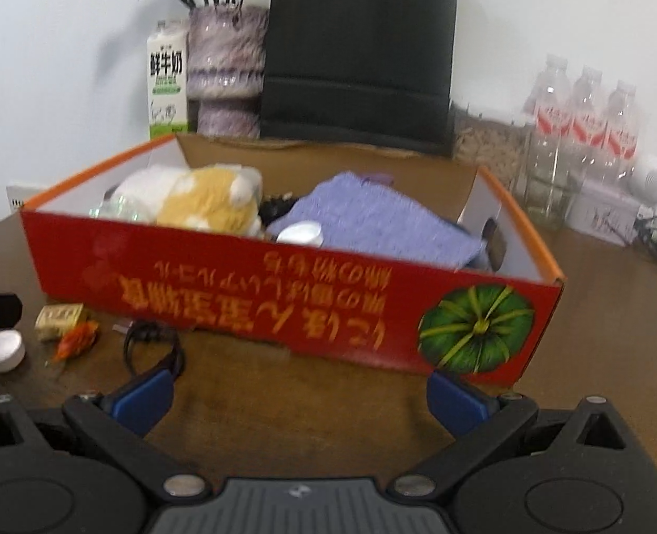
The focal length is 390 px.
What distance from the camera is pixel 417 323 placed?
0.188 meters

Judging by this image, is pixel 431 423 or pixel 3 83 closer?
pixel 431 423

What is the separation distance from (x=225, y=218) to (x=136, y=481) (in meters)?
0.205

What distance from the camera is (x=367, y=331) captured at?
19.6cm

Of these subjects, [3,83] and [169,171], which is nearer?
[169,171]

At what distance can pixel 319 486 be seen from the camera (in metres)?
0.055

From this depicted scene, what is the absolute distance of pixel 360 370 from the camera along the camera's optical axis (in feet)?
0.684

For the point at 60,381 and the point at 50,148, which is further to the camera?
the point at 50,148

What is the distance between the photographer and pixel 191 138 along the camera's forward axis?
396mm

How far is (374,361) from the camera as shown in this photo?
20.7 cm

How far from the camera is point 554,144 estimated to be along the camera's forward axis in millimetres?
445

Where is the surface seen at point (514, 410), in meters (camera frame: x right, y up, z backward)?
(0.044, -0.033, -0.080)

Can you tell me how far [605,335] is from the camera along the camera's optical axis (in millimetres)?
251

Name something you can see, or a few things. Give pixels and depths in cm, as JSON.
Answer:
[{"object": "red box", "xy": [300, 303], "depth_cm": 19.4}]

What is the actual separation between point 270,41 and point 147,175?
32.6cm

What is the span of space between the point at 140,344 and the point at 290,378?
0.298ft

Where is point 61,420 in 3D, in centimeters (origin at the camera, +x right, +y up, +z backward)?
(-6.2, -3.6, -7.0)

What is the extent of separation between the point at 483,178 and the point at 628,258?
10.03 inches
